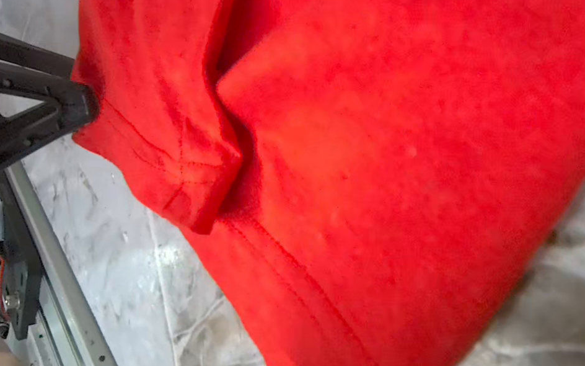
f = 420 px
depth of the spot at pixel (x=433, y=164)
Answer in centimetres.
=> 8.3cm
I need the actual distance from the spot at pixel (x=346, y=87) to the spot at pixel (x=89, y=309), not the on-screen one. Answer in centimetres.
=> 23.2cm
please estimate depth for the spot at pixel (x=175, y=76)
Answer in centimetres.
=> 14.1cm
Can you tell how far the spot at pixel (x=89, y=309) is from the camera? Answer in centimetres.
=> 25.9cm
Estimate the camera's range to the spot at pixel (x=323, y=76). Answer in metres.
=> 0.096m
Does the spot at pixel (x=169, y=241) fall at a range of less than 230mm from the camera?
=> yes
